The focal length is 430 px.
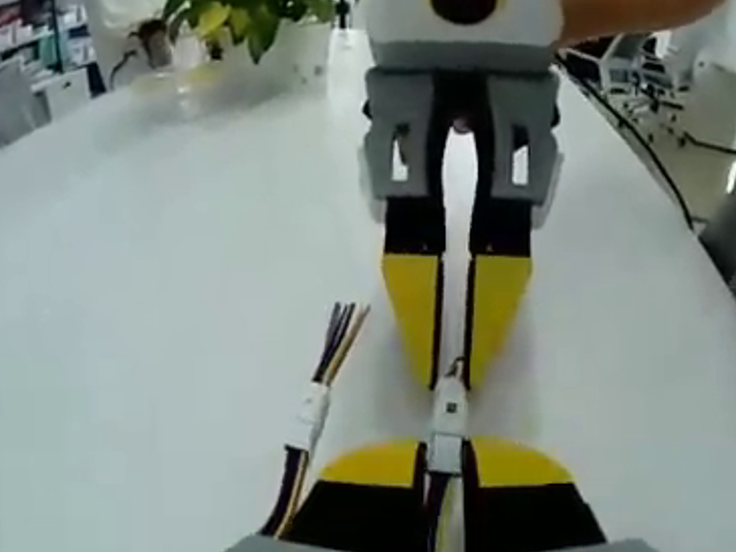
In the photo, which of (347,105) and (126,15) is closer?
(347,105)

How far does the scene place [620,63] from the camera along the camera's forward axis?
233.4cm

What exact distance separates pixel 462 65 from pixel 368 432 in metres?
0.161

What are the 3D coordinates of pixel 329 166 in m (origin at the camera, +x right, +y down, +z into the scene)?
(-0.039, -0.105, 0.404)

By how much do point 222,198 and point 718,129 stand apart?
13.372 feet

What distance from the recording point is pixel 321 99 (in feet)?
2.039

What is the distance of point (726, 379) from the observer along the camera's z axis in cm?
16.4

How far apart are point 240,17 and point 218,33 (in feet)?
0.153

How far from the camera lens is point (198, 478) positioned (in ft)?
0.526

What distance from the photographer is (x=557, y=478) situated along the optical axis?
0.078 metres

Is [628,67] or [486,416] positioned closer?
[486,416]

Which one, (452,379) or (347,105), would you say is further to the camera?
(347,105)

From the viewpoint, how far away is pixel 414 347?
0.490 feet

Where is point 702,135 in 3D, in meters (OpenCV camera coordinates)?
(2.931, -1.229, 2.750)

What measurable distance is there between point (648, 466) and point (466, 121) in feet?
0.594

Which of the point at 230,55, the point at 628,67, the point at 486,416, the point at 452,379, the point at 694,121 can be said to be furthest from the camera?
the point at 694,121

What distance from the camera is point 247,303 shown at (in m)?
0.251

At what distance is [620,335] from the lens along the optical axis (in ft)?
0.670

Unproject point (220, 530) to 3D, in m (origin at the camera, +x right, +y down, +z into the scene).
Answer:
(-0.064, 0.102, 0.141)

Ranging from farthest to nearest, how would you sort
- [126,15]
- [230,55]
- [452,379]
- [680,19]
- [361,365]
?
[126,15], [230,55], [680,19], [361,365], [452,379]

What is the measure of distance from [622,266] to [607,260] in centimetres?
1.1

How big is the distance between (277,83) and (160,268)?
0.473 m

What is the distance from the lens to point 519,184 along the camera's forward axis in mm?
151
